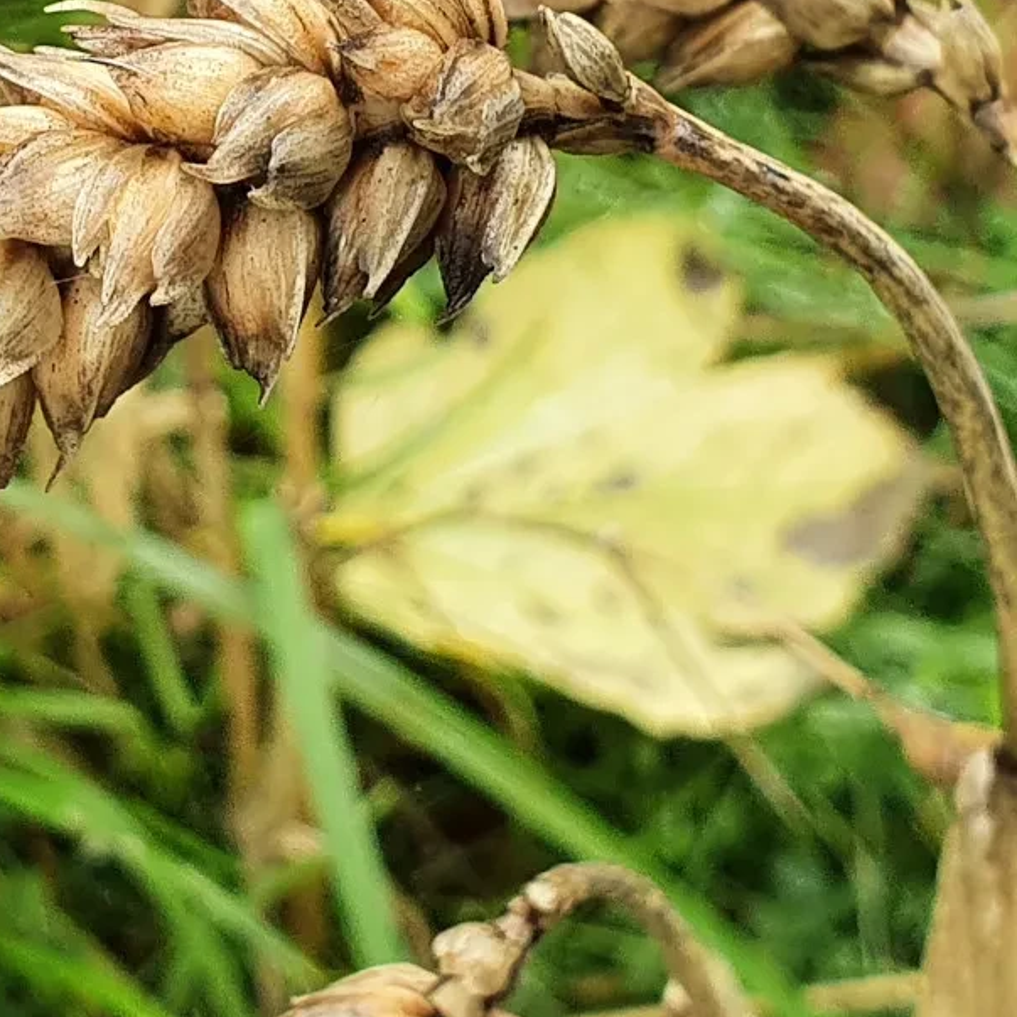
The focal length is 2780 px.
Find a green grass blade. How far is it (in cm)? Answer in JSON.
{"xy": [321, 736], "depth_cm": 25.0}
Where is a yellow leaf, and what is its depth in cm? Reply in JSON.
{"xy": [613, 484], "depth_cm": 32.0}
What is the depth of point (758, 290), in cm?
33.7
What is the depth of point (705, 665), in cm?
29.8
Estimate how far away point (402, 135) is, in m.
0.18
